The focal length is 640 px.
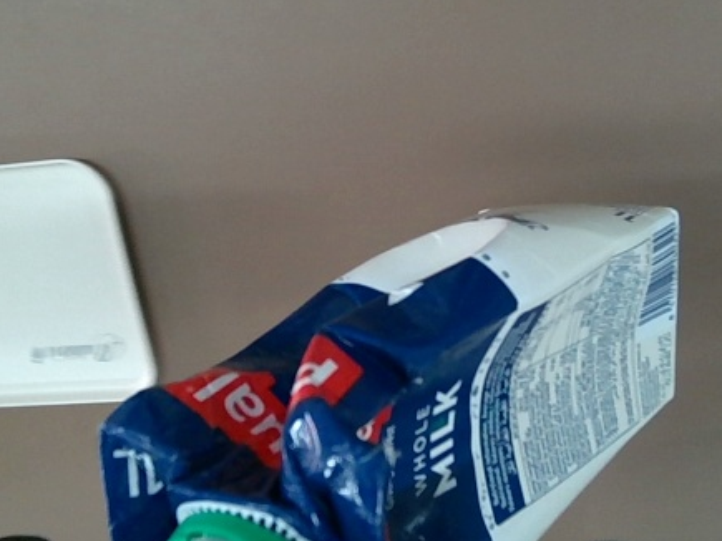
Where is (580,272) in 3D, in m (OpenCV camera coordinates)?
(0.062, 0.001, 0.181)

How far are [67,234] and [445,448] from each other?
47.6cm

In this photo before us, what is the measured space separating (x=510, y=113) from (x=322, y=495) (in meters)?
0.416

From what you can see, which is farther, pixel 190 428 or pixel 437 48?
pixel 437 48

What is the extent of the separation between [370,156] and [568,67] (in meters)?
0.155

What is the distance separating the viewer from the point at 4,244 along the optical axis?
1.765ft

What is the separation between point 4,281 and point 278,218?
0.248m

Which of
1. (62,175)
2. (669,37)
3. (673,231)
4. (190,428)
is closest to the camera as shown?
(190,428)

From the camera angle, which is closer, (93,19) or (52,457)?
(93,19)

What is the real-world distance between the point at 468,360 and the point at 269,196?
1.282 feet

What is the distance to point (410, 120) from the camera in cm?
48.0

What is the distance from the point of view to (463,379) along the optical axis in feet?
0.452

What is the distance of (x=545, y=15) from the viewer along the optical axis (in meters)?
0.445

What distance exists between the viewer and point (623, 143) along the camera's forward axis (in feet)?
1.549

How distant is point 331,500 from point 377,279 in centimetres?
7.0

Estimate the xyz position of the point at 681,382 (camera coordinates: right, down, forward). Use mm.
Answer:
(273, 96, 540)

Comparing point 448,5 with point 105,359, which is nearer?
point 448,5

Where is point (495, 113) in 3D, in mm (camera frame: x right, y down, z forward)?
(99, -115, 472)

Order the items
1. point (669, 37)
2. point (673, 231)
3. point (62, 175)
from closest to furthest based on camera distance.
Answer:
1. point (673, 231)
2. point (669, 37)
3. point (62, 175)

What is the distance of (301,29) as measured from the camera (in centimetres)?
46.2

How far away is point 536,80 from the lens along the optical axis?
1.515 ft

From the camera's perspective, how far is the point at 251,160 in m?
0.500

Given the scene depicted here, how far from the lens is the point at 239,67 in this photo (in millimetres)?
476
